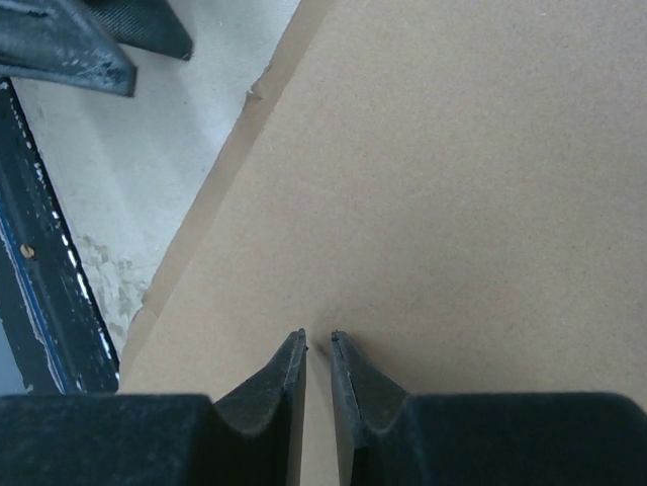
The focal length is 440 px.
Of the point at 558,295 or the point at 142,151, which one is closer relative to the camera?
the point at 558,295

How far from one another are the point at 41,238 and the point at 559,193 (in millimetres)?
350

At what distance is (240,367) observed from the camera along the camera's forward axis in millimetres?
169

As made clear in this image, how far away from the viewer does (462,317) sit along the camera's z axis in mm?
128

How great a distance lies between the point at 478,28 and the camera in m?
0.12

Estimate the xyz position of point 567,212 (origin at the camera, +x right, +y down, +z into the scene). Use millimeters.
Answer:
(63, -8, 112)

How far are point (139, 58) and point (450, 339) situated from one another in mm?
248

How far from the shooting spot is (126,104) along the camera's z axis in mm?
276

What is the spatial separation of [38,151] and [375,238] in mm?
304

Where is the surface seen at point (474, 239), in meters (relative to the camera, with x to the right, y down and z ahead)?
(0.043, -0.001, 0.124)

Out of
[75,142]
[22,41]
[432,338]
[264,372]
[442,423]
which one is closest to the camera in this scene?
[442,423]

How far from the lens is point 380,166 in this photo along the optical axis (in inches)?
5.32

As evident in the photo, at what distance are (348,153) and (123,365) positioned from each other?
23.5cm

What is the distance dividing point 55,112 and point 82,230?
8.7cm

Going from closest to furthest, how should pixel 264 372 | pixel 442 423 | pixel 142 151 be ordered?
1. pixel 442 423
2. pixel 264 372
3. pixel 142 151

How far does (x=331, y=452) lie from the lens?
15.3 cm

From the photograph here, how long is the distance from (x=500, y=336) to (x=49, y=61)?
0.18m

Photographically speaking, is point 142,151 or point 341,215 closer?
point 341,215

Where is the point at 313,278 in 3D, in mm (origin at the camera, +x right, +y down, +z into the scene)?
(-3, 12, 150)

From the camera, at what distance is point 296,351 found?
11.7 centimetres

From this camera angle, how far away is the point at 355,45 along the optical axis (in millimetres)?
136

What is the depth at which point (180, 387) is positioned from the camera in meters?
0.19
